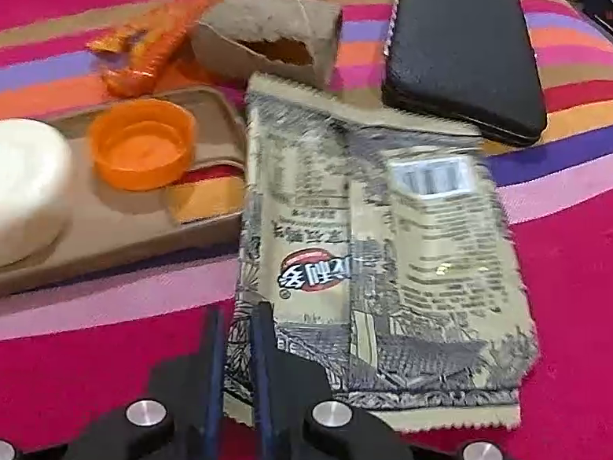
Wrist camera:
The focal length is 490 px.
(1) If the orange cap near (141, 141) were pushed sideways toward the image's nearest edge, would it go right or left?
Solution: Left
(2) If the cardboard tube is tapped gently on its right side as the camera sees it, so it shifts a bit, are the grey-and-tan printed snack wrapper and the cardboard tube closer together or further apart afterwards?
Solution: Further apart
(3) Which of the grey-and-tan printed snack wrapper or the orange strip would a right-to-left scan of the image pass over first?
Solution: The grey-and-tan printed snack wrapper
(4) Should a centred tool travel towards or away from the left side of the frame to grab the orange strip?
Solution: Towards
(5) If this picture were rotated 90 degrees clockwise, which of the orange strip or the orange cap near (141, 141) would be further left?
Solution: The orange cap
